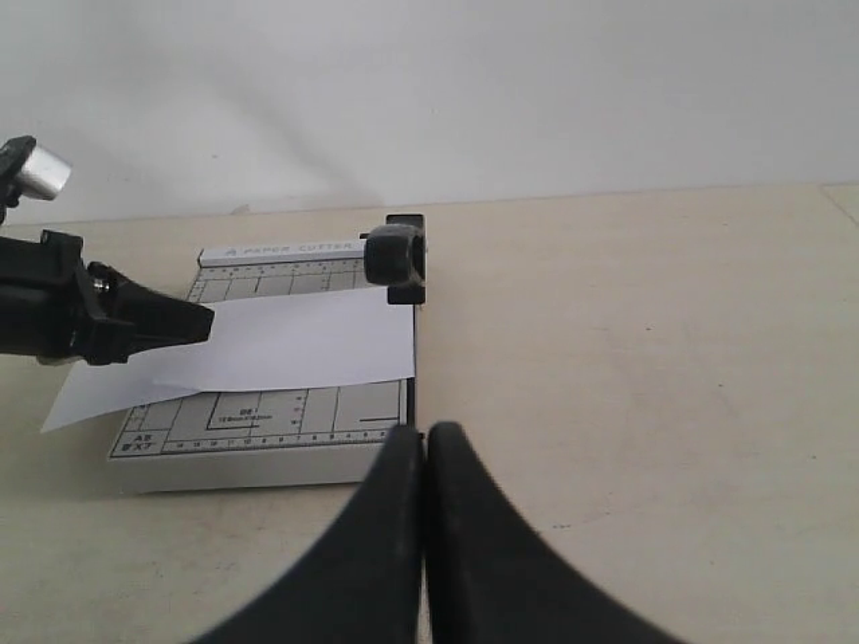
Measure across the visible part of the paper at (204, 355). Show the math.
True size ~ 24.7 cm
Edges: (69, 376), (413, 325)
Apparent size = sqrt((413 - 69)**2 + (376 - 325)**2) = 348 px
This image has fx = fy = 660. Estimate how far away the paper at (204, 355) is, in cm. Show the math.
Distance from the camera = focal length * true size / apparent size = 660 * 24.7 / 348 = 46.8 cm
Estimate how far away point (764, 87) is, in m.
0.62
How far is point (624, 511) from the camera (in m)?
0.38
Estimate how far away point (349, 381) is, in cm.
43.3
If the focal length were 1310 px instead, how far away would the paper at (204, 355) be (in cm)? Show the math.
Distance from the camera = focal length * true size / apparent size = 1310 * 24.7 / 348 = 93.0 cm
